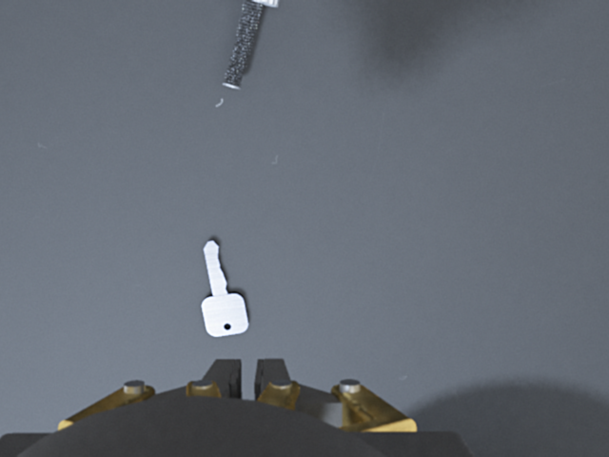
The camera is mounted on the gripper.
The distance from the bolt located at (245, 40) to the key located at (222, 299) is 0.12 m.
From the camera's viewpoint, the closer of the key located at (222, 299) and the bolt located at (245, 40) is the bolt.
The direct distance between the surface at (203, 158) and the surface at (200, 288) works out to 0.06 m.
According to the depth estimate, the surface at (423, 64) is 0.27 m from the camera.
